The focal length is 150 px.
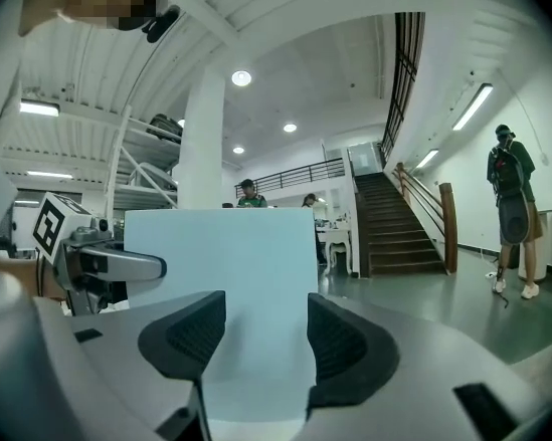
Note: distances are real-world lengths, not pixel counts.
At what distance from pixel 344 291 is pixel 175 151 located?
2.402 m

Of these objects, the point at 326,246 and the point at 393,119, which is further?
the point at 393,119

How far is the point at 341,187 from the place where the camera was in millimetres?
5813

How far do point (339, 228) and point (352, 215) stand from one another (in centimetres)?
36.5

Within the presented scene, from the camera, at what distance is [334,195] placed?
5939mm

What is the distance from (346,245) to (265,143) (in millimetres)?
6541

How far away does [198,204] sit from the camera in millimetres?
918

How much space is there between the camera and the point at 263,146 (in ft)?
23.736

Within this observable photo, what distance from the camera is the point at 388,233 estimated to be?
2.593 metres

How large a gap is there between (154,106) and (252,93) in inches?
163.78

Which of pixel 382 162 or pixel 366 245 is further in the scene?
pixel 382 162

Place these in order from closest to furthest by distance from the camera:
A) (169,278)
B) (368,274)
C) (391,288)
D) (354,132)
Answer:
1. (169,278)
2. (391,288)
3. (368,274)
4. (354,132)

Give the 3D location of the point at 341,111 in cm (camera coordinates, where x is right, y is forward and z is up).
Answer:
(278.9, 529.7, 456.0)

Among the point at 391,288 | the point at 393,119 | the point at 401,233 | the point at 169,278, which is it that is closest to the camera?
the point at 169,278

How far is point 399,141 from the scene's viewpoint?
108.27 inches

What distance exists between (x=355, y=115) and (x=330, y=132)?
129.4 cm

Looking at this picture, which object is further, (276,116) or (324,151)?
(324,151)

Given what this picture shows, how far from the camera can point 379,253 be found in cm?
231.2

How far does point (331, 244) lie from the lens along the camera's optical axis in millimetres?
2599

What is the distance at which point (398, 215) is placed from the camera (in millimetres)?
2879

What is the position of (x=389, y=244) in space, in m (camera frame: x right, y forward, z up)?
(2.038, 2.380, -0.434)

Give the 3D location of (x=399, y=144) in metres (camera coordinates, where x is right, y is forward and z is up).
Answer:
(2.940, 2.818, 1.778)

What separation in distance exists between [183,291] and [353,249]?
248.7 cm
